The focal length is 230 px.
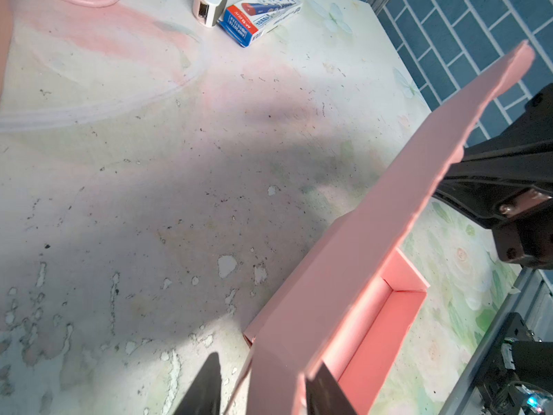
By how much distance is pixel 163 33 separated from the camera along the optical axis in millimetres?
290

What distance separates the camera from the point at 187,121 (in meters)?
0.259

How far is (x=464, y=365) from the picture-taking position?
332mm

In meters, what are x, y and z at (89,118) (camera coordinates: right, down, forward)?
(-0.172, -0.075, 0.208)

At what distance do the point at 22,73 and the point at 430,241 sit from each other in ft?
1.786

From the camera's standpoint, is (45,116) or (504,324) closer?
(45,116)

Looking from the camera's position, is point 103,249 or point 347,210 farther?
point 347,210

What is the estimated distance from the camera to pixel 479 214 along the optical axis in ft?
0.603

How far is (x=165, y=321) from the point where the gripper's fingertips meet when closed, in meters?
0.123

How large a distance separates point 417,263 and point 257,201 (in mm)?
273

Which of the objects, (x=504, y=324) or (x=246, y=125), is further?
(x=504, y=324)

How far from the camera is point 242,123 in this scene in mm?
297

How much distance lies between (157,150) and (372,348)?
0.947ft

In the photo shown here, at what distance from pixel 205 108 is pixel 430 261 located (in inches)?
15.57

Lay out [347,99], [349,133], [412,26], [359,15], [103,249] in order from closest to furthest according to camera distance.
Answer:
[103,249] → [349,133] → [347,99] → [359,15] → [412,26]

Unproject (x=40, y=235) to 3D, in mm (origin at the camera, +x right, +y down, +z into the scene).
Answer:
(-174, 19, 158)

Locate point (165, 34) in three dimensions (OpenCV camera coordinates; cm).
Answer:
(-13.7, -19.5, 29.0)

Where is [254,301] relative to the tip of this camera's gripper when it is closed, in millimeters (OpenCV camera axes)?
(-15, 27, 129)

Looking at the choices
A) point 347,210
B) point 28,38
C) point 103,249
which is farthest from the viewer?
point 347,210

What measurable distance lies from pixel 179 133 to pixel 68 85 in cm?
10.0

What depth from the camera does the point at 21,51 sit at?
202 mm

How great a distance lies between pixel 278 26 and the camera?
0.421m

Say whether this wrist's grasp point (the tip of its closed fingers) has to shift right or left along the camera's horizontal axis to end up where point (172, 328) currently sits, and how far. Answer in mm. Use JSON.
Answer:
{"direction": "left", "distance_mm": 78}

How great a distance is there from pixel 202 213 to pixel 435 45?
74.7 cm

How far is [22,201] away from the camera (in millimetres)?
161

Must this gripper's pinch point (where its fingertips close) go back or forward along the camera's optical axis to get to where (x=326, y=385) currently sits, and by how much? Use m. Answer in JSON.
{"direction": "back", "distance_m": 0.020}

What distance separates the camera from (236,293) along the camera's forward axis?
213mm
